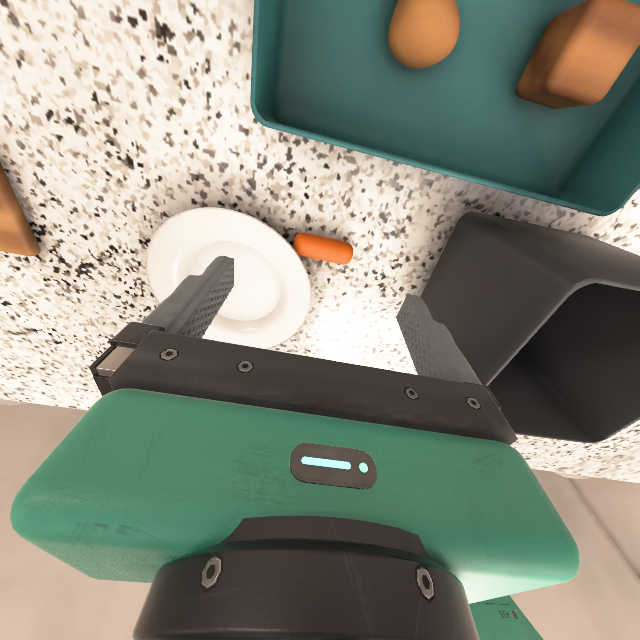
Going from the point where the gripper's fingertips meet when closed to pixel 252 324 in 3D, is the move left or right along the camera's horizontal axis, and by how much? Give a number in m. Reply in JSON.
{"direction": "left", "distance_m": 0.078}

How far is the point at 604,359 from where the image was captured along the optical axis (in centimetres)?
20.6

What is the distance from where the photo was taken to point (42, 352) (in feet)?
1.104

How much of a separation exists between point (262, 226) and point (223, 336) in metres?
0.140

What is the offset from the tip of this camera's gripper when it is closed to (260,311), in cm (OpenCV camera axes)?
(-6.8, 1.0, 12.0)

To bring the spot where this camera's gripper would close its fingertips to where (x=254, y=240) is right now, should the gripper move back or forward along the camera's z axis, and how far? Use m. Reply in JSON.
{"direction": "forward", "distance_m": 0.058}

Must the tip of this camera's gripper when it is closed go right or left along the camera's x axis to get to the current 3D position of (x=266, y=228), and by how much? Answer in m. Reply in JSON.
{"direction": "left", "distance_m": 0.046}

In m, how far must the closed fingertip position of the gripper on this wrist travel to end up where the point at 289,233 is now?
0.099

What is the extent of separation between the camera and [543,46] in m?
0.150

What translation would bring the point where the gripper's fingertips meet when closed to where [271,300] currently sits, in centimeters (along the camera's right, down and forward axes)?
(-5.4, -0.2, 11.0)

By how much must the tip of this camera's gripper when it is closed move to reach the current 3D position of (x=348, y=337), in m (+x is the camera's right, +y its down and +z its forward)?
(0.035, 0.041, 0.147)

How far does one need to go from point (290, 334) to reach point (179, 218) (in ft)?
0.491

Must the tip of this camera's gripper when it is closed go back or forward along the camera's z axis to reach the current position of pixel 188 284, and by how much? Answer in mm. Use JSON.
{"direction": "back", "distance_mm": 45}

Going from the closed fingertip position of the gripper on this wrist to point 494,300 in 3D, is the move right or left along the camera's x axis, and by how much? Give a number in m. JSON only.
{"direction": "right", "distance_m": 0.115}

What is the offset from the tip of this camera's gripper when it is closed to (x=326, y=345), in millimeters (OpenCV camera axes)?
(8, 52, 155)

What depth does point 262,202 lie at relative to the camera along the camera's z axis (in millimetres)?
220

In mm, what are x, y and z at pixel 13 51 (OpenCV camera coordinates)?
(-205, -180, 167)

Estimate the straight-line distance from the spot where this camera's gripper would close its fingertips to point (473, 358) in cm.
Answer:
11.8

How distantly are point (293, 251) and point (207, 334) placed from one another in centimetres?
14.5

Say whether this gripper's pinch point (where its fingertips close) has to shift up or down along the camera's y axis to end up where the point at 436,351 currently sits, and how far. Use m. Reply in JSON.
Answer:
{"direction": "down", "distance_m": 0.035}
